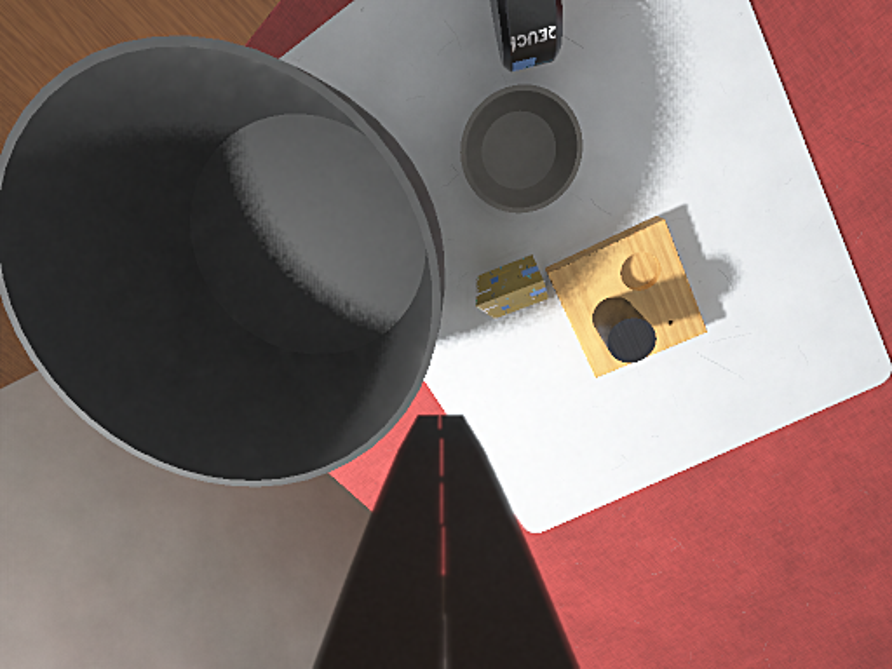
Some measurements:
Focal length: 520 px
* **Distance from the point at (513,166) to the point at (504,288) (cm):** 10
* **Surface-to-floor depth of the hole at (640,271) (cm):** 1
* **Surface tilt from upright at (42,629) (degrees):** 0
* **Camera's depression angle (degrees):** 70
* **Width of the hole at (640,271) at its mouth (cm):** 3
